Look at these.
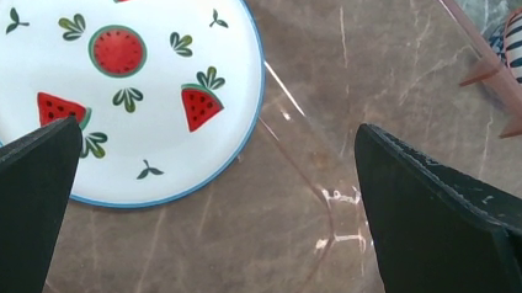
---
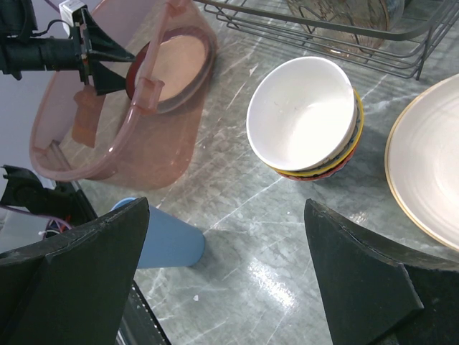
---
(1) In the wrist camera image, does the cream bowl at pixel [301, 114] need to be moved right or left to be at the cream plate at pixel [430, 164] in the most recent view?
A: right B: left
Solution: A: right
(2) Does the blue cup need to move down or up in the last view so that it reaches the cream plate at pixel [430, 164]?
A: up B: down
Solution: A: up
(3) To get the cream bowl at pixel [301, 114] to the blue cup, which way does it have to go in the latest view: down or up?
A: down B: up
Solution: A: down
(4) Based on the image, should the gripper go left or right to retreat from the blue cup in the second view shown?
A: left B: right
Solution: B: right
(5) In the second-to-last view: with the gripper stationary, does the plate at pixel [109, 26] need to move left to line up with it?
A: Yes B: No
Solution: B: No
